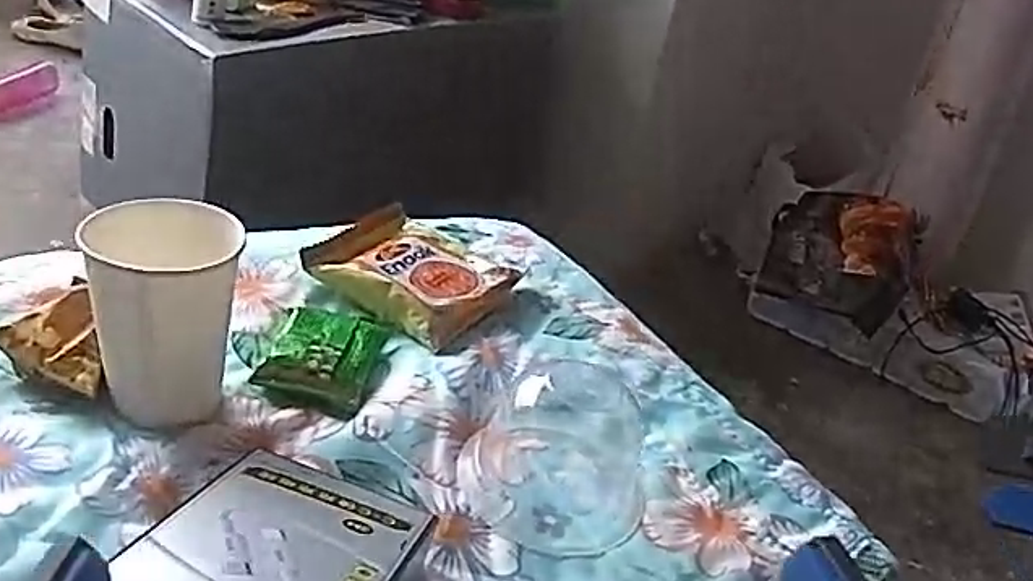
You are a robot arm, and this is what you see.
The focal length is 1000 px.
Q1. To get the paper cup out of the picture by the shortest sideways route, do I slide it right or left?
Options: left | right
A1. left

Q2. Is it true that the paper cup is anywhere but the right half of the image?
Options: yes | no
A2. yes

